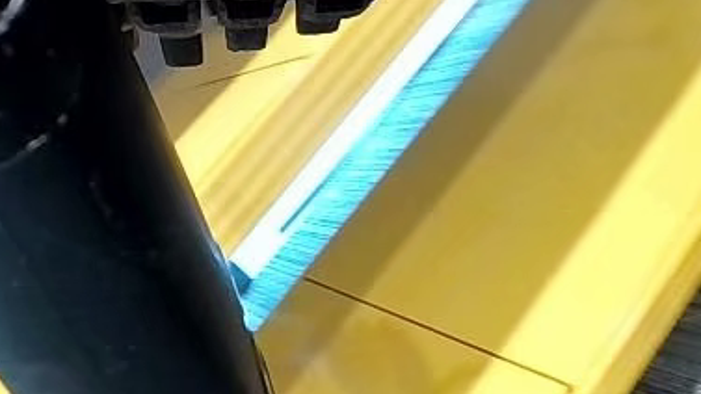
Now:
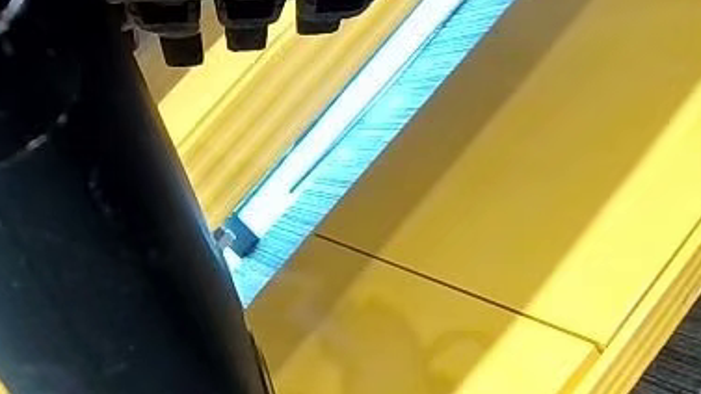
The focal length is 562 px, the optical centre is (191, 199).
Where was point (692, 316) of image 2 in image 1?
[664, 351]
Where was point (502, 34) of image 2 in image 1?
[475, 80]
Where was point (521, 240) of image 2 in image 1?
[495, 284]
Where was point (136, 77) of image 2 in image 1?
on the gripper
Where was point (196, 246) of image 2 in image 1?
on the gripper
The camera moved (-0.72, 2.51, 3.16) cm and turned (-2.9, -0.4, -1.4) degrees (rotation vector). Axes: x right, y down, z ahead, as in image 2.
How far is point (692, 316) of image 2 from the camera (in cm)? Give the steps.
In image 1: (664, 351)
Lens distortion: small
With the camera's turn undone = (664, 351) rotated by (2.9, 0.4, 1.4) degrees = (661, 333)
Disparity in x = 661 - 692 = -31 px
Pixels from centre = 661 - 191 = 470 px
Depth = (focal length · move right - pixels from centre · move ahead) / disparity = (562 · (-0.72) - 470 · 3.16) / (-31) = (-404.64 - 1485.2) / (-31) = -1889.84 / (-31) = 61.0 cm
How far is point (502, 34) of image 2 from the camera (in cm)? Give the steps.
In image 1: (475, 80)
Lens distortion: small
With the camera's turn undone = (475, 80) rotated by (2.9, 0.4, 1.4) degrees = (487, 57)
Disparity in y = 57 - 34 = 23 px
Pixels from centre = 57 - 199 = -142 px
Depth = (focal length · move down - pixels from centre · move ahead) / disparity = (562 · 2.51 - (-142) · 3.16) / 23 = (1410.62 - (-448.72)) / 23 = 1859.34 / 23 = 80.8 cm
